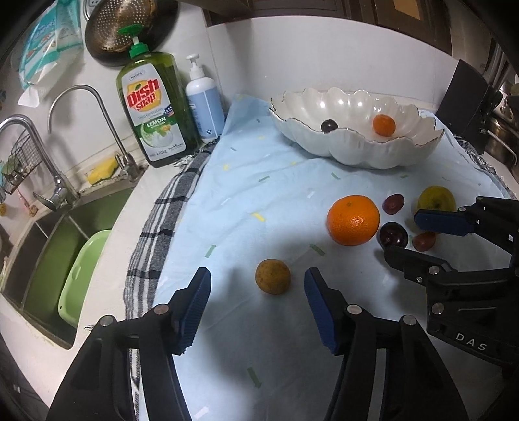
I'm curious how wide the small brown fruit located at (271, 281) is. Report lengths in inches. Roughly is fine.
1

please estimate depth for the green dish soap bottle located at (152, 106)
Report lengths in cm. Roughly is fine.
26

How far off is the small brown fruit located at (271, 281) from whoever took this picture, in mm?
132

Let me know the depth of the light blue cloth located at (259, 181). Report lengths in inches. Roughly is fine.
9

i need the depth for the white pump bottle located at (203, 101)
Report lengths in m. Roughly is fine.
0.30

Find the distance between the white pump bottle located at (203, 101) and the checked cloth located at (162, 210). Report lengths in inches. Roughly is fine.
8

